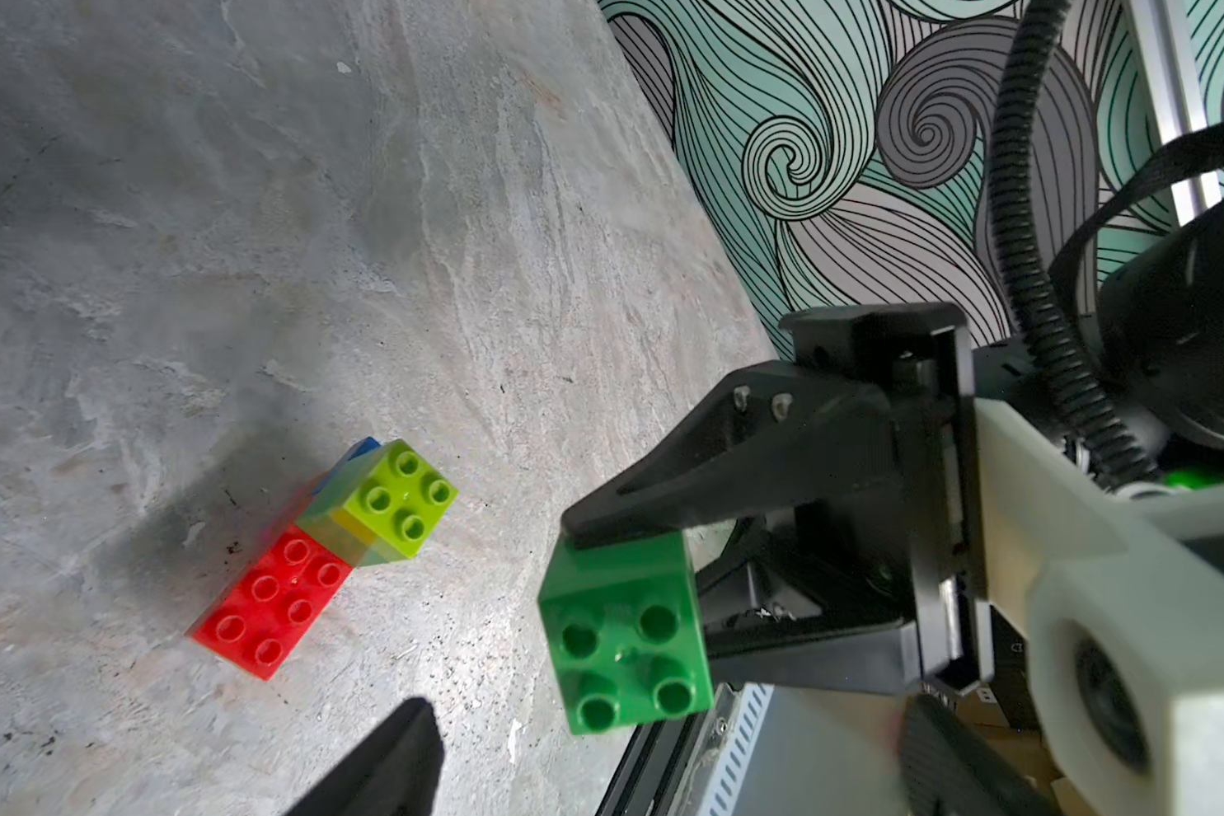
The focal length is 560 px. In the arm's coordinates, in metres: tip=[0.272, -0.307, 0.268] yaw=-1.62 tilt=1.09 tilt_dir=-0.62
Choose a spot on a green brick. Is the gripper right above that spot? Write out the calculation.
Green brick: at (626, 644)
Spot straight below the gripper: (550, 694)
Error right in the picture ≈ 0.010 m
Error up in the picture ≈ 0.009 m
Picture right, in the arm's axes = (cos(yaw), sin(yaw)) = (cos(-1.62), sin(-1.62)) = (-0.049, -0.999)
Picture up, in the arm's axes = (-sin(yaw), cos(yaw)) = (0.999, -0.049)
Move = error right * picture right + error up * picture up = 0.010 * (-0.049, -0.999) + 0.009 * (0.999, -0.049) = (0.009, -0.010) m
Target = tip + move = (0.272, -0.307) + (0.009, -0.010) = (0.281, -0.317) m
Distance to move = sqrt(0.009^2 + (-0.010)^2) = 0.013 m
Lined up (within 0.02 m)? 0.013 < 0.02, so yes
